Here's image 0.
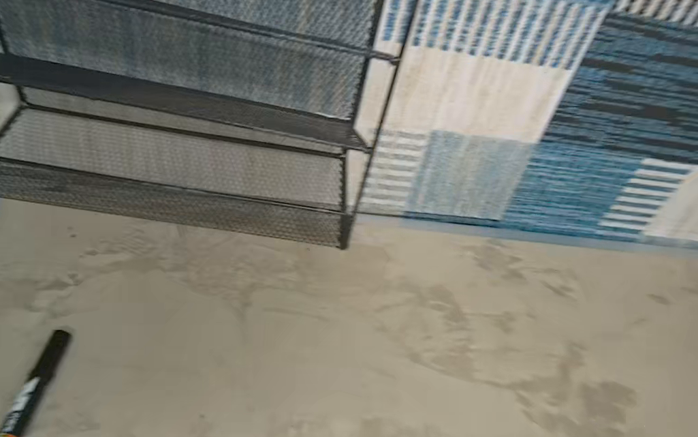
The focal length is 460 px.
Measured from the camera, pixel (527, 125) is 0.522m away.
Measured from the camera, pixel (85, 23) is 0.406m away.
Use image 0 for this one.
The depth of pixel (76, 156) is 0.471m.
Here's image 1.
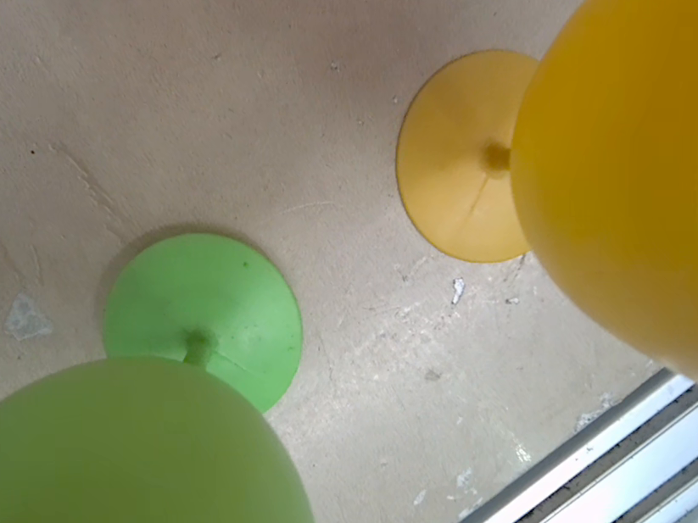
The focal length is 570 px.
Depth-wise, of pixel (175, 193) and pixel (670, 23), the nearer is pixel (670, 23).
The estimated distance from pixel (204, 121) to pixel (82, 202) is 0.053m.
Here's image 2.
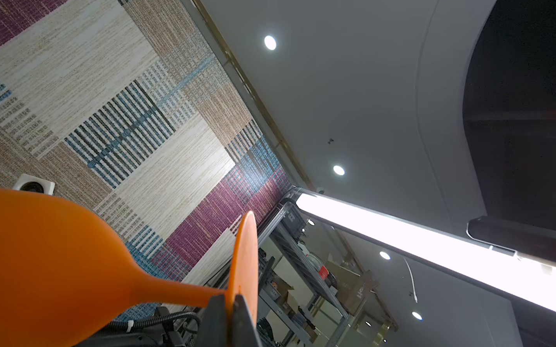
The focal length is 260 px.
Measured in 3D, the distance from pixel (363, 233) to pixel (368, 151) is 1.862m.
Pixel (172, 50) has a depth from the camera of 0.632m.
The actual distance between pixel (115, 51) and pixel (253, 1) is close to 1.773m.
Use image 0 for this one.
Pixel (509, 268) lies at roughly 0.536m from the camera.
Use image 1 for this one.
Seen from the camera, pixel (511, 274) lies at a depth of 0.236m.
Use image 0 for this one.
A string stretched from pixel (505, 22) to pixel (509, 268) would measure 0.251m.
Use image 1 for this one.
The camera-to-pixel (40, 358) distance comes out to 0.213m.
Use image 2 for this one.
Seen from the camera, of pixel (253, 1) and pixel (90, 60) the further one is pixel (253, 1).
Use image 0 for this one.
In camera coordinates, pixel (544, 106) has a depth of 0.509m.
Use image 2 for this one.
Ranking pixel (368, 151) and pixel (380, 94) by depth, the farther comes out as pixel (368, 151).
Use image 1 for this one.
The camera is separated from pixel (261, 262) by 0.216m.
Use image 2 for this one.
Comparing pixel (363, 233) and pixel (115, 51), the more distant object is pixel (363, 233).
